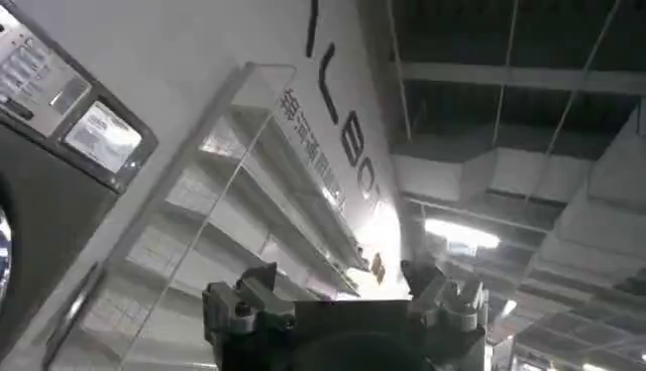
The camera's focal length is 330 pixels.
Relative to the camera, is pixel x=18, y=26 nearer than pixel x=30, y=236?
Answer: Yes.
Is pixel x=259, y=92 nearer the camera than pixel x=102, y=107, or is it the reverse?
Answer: Pixel x=102, y=107.
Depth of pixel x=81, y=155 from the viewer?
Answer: 0.462 metres.
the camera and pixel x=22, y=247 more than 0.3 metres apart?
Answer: Yes.
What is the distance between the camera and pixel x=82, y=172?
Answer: 0.469 metres.
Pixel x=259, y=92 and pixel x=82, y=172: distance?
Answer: 0.967 metres.
